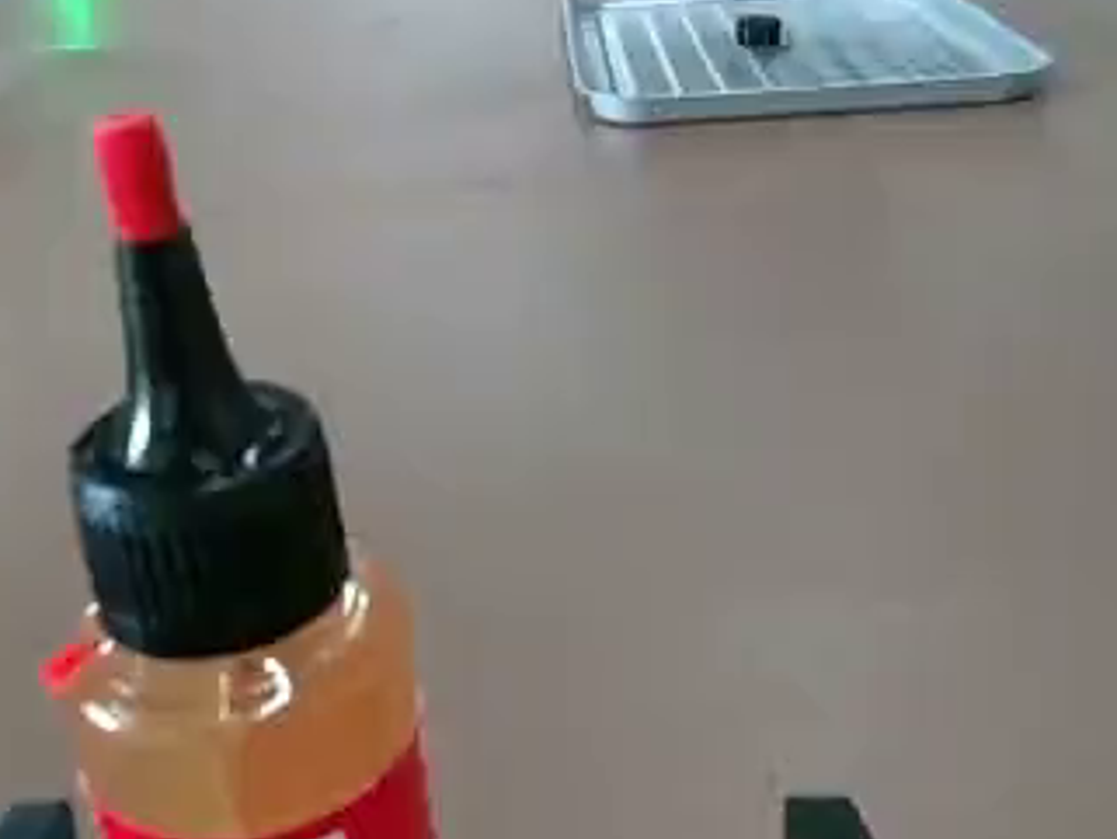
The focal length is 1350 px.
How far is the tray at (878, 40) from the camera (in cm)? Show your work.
Actual size ≈ 20.1 cm
Edge pixels: (569, 55), (1011, 29)
Apparent size = √((1011 - 569)² + (55 - 29)²) = 443 px
Depth = focal length × actual size / apparent size = 1350 × 20.1 / 443 = 61.3 cm
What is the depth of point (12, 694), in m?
0.249
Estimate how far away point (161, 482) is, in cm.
10.8
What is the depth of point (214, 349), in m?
0.111
